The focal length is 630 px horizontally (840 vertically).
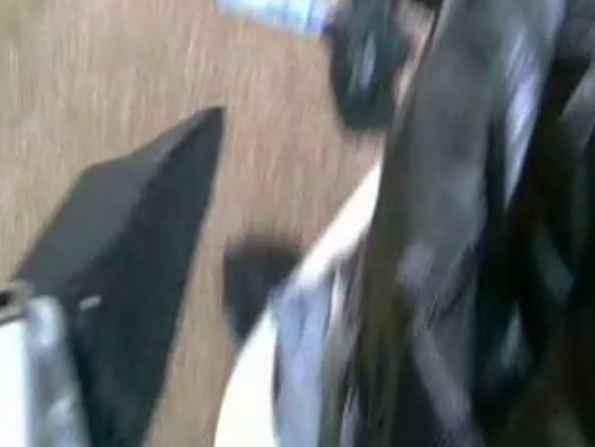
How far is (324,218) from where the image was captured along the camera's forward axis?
0.460m

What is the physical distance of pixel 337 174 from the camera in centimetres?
47.5

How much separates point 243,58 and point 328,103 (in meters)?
0.071

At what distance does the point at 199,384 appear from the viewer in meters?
0.397

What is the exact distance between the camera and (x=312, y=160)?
471 mm

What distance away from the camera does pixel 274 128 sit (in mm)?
465

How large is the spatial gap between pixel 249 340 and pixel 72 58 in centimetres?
17.9

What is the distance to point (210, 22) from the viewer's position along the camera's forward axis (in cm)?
46.8

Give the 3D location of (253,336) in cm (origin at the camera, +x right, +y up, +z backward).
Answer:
(-2.6, -5.4, -41.9)

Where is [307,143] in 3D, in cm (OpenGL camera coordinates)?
(0.9, 4.6, -47.3)

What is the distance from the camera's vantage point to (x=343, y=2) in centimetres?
51.7

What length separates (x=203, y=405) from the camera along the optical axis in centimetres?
39.4

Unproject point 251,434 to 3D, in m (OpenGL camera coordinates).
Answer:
(-0.026, -0.096, -0.398)

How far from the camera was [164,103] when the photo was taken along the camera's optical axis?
0.437 m
